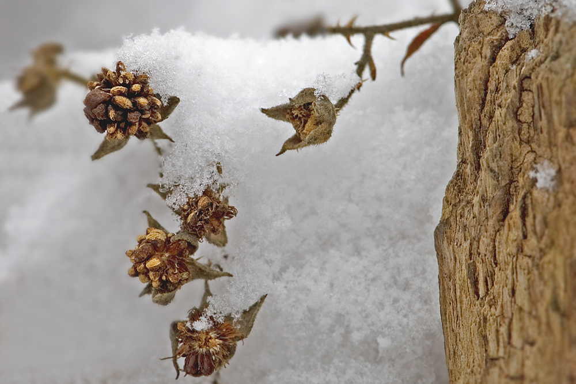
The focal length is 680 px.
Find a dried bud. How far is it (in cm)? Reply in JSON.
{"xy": [167, 263], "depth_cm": 10.8}
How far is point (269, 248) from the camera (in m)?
0.119
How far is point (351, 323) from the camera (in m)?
0.118
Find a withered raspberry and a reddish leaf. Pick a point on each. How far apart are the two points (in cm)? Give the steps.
Withered raspberry: pixel (121, 103), depth: about 10.7 cm
Reddish leaf: pixel (419, 42), depth: about 12.5 cm
Offset across the image: about 5.2 cm
Depth offset = 12.5 - 10.7 = 1.8 cm
Total distance = sqrt(offset across the image^2 + depth offset^2) = sqrt(5.2^2 + 1.8^2) = 5.5 cm
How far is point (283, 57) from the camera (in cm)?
12.7
